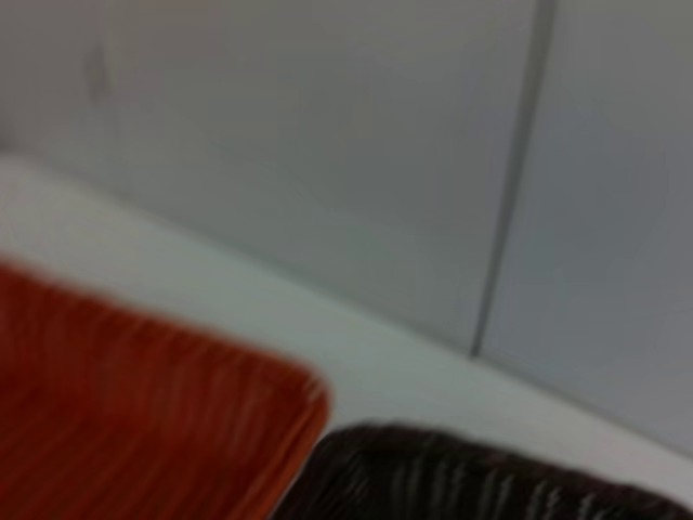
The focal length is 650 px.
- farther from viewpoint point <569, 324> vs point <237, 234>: Point <237, 234>.
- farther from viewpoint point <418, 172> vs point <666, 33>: Point <418, 172>.
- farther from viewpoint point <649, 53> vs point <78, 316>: Point <78, 316>.
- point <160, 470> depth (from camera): 44.6 cm.
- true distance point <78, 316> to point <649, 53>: 39.2 cm.
